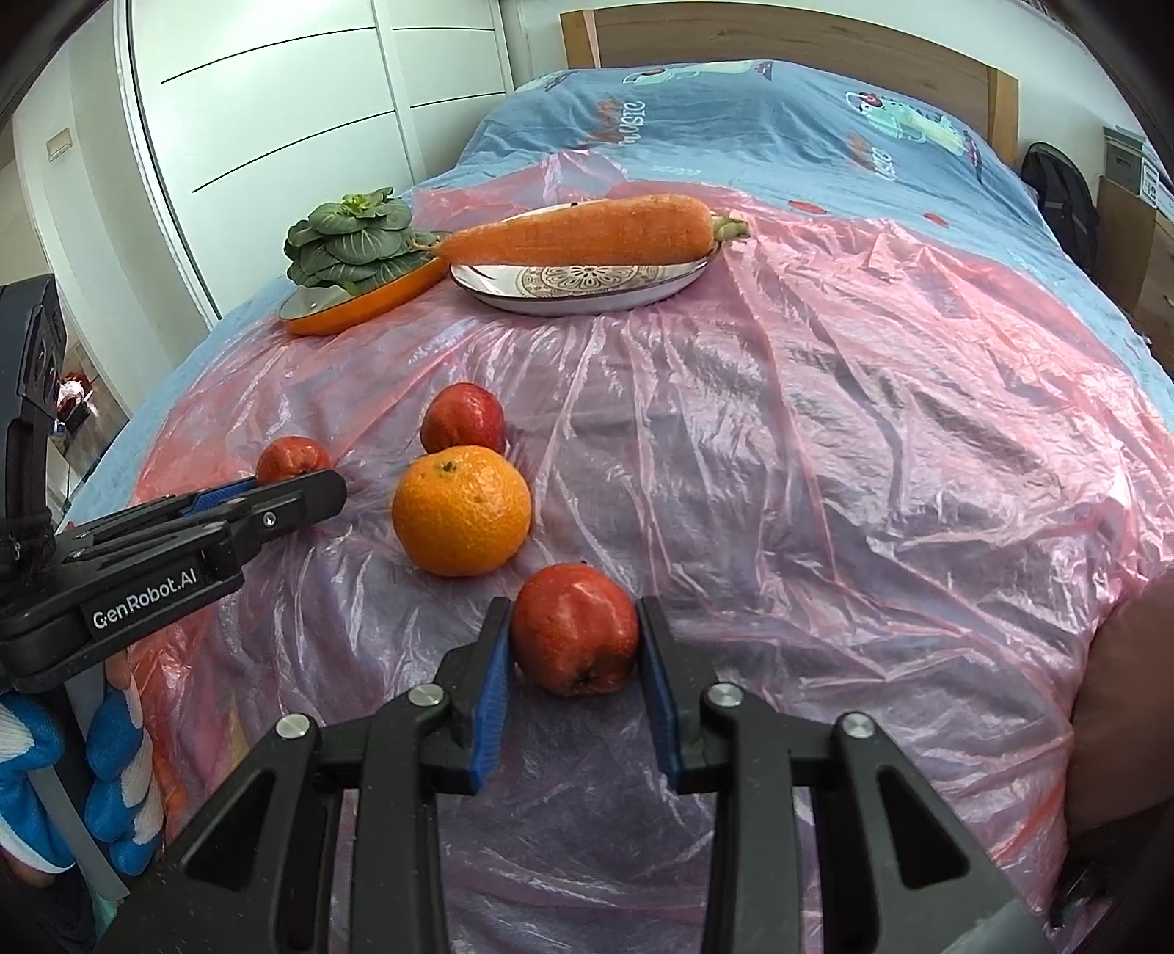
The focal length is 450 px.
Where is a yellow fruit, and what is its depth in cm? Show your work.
Pixel: (462, 501)
Endpoints: (461, 446), (461, 576)
Apparent span = 576 - 446 = 130 px
Actual span: about 4.1 cm
Depth = focal length * actual span / apparent span = 450 * 4.1 / 130 = 14.2 cm
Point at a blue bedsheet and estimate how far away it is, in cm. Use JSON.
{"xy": [805, 140], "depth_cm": 57.0}
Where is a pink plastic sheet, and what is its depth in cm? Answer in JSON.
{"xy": [878, 475], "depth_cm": 12.7}
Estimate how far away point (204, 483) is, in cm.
18.0
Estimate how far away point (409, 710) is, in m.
0.073
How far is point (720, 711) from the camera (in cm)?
7.3
